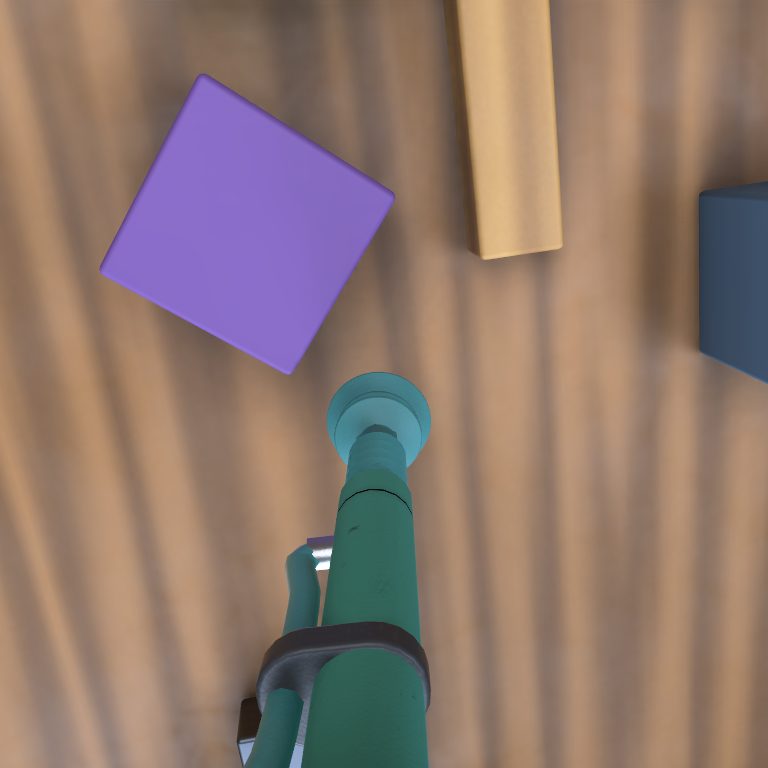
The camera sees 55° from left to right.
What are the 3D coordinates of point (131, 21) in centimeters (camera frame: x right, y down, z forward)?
(-7.8, -11.2, 22.5)

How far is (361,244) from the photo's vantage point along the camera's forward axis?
0.664ft

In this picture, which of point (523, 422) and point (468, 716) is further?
point (468, 716)

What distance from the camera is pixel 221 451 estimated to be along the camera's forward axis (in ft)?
0.879

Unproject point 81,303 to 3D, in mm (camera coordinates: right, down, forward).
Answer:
(-102, -27, 248)

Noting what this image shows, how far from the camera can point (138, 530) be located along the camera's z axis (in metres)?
0.273

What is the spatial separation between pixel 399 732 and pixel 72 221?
7.96 inches

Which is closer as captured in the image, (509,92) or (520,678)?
(509,92)

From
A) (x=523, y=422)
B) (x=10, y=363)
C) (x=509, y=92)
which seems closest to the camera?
(x=509, y=92)

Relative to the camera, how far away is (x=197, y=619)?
28.6 centimetres

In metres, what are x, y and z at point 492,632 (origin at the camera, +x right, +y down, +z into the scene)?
(0.045, 0.103, 0.302)

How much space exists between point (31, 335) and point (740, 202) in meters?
0.238

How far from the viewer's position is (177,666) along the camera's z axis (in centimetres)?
29.1

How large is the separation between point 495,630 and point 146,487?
151 millimetres

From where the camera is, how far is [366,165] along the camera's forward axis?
0.245 m

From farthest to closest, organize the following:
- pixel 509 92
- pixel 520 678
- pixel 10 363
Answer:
pixel 520 678
pixel 10 363
pixel 509 92

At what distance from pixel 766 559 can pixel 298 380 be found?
20.9 cm

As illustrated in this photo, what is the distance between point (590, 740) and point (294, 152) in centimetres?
27.9

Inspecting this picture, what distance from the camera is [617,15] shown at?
9.43 inches

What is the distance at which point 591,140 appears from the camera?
0.250 metres

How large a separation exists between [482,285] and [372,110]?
2.76 inches

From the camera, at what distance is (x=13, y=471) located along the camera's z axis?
26.2cm
